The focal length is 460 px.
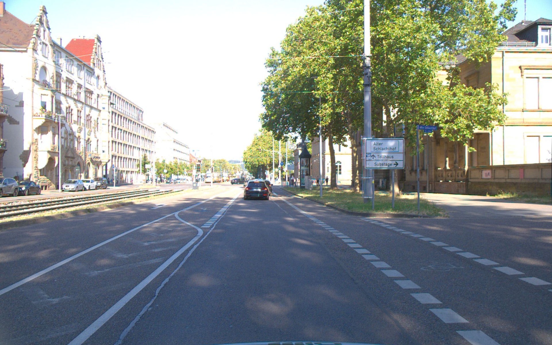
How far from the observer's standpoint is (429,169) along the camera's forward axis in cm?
3754

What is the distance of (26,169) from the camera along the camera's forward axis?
54.3 metres

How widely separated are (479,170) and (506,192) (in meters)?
3.47

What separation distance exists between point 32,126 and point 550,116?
52818 mm

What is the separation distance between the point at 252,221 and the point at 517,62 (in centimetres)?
2502

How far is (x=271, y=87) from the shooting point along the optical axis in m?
47.8

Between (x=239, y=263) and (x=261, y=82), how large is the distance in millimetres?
46413

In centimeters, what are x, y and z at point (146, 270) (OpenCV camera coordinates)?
(-211, 151, 733)

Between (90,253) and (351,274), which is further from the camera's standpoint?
(90,253)

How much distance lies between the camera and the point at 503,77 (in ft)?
104

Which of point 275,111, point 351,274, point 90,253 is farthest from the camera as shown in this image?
point 275,111

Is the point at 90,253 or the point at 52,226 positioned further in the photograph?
the point at 52,226

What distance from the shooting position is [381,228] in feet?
43.4

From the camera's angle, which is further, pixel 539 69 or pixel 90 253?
pixel 539 69

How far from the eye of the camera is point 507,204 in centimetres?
1901

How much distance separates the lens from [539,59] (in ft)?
104

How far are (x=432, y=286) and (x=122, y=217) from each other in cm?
1356

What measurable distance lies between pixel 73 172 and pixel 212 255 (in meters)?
66.0

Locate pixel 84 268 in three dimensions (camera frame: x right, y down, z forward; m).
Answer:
(-3.11, 1.50, 7.36)

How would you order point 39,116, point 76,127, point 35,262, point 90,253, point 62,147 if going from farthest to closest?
point 76,127 > point 62,147 > point 39,116 > point 90,253 > point 35,262

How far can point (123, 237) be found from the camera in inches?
442

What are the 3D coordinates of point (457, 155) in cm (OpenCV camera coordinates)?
(1270, -97, 3323)

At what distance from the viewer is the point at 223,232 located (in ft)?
40.0
